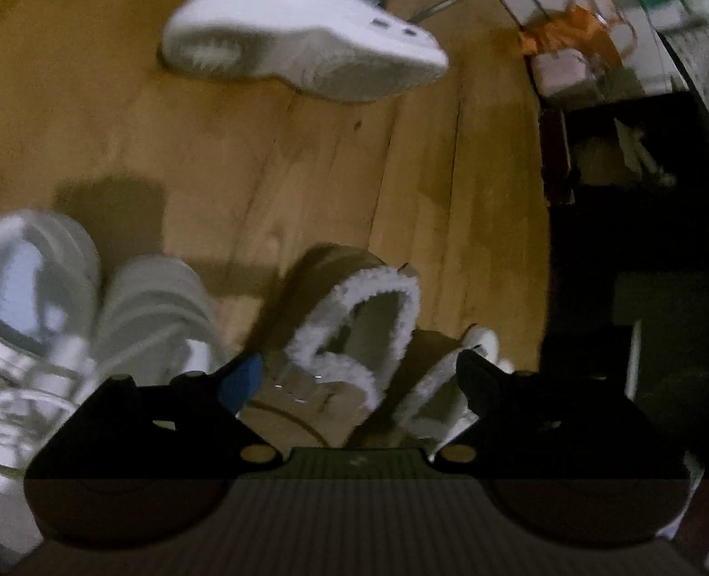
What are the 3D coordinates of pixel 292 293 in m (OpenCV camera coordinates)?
(-0.046, 0.004, 0.255)

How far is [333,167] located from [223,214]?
0.369ft

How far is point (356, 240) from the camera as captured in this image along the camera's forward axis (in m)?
0.300

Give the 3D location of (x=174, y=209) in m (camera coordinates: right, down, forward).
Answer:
(-0.118, -0.052, 0.201)

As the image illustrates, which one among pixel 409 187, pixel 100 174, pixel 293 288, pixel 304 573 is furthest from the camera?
pixel 409 187

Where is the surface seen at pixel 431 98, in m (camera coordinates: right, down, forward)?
(0.103, -0.253, 0.405)

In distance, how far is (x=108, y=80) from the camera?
6.43 inches

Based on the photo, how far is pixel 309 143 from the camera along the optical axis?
0.274 m

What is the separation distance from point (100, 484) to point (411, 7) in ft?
2.086

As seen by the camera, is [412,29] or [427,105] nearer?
[412,29]

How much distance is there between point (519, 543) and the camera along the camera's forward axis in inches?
1.48

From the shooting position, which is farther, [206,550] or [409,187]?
[409,187]

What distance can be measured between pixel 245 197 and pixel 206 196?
2.9 centimetres

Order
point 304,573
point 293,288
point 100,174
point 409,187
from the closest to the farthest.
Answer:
point 304,573, point 100,174, point 293,288, point 409,187

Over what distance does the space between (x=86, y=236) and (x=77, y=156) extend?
5.5 centimetres

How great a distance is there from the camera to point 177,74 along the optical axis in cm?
19.8

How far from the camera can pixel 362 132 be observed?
31.7 centimetres

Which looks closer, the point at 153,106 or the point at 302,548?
the point at 302,548

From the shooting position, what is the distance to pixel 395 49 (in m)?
0.205

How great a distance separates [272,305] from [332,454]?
0.192 metres

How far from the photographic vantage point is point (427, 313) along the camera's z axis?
1.173ft

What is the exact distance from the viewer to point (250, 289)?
0.767 feet

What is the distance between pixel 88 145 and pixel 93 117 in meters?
0.022
